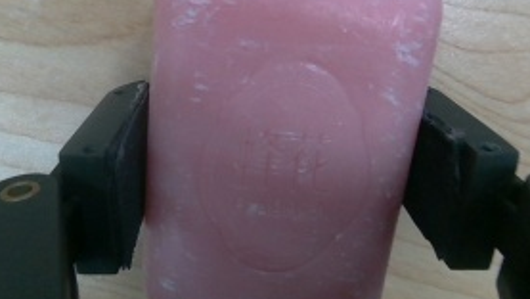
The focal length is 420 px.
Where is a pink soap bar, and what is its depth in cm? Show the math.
Position in the image: (291, 135)
Edge pixels: (147, 126), (410, 154)
Apparent size = sqrt((410 - 147)^2 + (154 - 126)^2) = 264 px
Actual size ≈ 4.7 cm
Distance = focal length * actual size / apparent size = 420 * 4.7 / 264 = 7.5 cm
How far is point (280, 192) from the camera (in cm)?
7.3
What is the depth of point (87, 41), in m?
0.097
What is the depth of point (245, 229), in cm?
7.5
